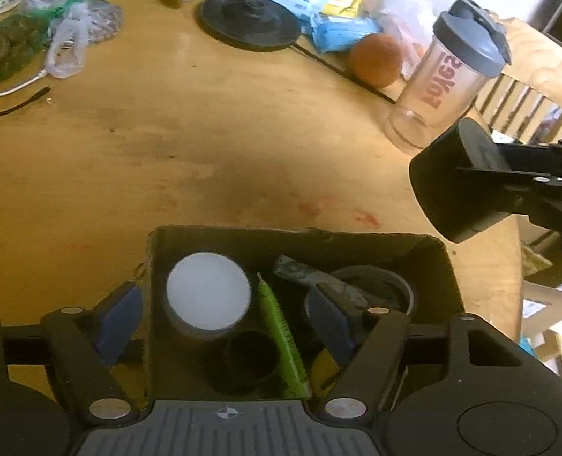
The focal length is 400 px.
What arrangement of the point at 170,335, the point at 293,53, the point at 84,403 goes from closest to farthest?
the point at 84,403 < the point at 170,335 < the point at 293,53

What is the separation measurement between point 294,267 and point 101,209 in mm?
161

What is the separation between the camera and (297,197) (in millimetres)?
337

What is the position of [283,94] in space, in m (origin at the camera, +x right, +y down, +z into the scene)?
(0.004, -0.140, 0.406)

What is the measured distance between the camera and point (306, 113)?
39.7 centimetres

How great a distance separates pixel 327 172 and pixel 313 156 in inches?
0.85

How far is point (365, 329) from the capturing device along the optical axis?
100mm

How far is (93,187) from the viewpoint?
303mm

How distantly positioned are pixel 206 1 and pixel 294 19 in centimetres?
11.6

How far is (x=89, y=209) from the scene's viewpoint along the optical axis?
29.1 cm

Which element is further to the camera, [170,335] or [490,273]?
[490,273]

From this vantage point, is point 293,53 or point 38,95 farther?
point 293,53

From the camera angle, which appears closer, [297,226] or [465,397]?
[465,397]

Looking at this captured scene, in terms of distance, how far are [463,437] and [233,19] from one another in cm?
49.1

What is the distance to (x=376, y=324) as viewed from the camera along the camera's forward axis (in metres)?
0.095

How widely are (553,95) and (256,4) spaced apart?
1.331 feet

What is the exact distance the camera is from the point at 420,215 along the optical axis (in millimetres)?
353

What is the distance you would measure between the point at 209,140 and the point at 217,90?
0.240 ft

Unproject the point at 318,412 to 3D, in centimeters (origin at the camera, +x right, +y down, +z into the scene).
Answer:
(0.7, 3.2, 6.4)

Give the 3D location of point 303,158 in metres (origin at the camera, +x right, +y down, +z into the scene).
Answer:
(0.021, -0.063, 0.362)

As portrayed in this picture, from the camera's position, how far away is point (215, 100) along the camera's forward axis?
1.257 ft

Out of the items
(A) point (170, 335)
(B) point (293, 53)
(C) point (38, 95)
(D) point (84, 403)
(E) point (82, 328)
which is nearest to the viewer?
(D) point (84, 403)

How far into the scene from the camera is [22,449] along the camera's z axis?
0.044m
